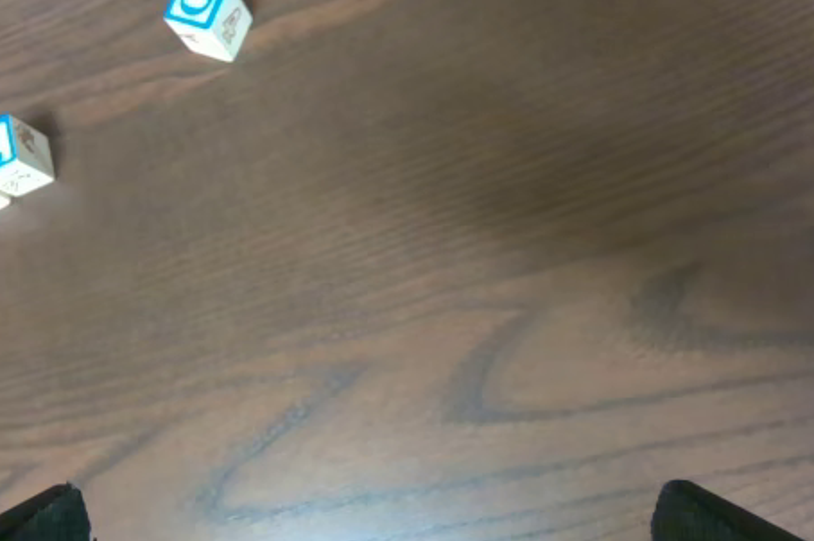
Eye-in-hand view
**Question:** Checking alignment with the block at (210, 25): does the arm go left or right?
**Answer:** Left.

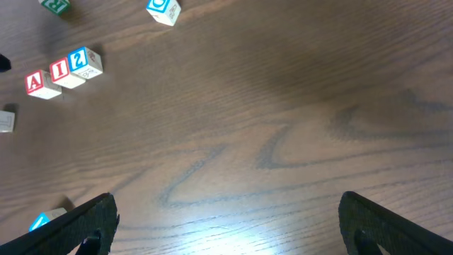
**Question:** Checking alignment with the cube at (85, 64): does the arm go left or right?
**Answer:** Left.

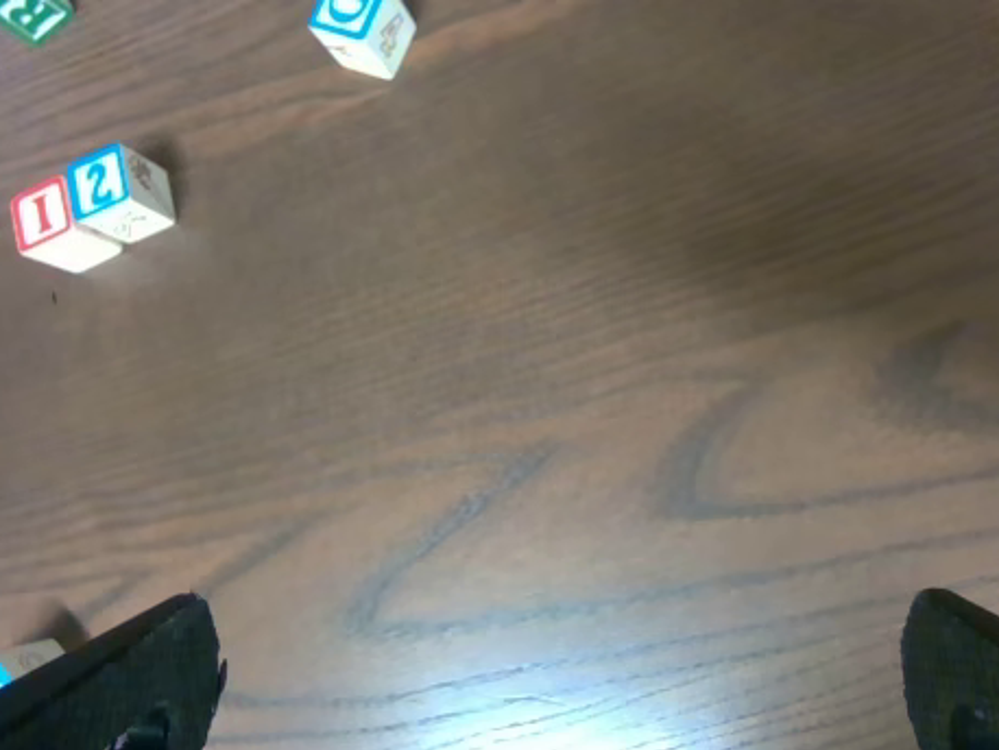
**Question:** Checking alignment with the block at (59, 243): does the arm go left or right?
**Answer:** Left.

